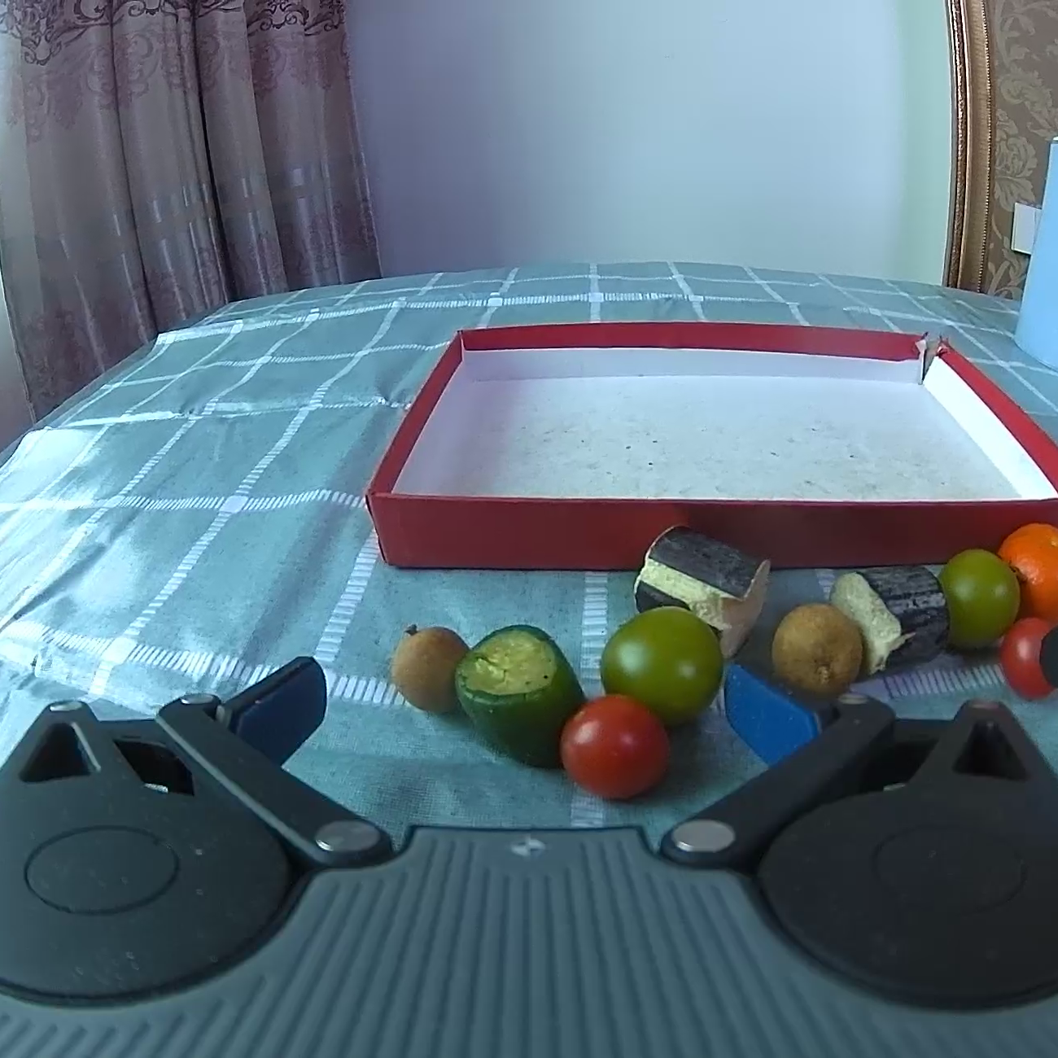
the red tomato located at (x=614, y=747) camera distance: 14 cm
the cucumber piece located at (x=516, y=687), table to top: 3 cm
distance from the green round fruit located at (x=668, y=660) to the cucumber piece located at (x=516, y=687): 4 cm
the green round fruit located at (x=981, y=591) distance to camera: 16 cm
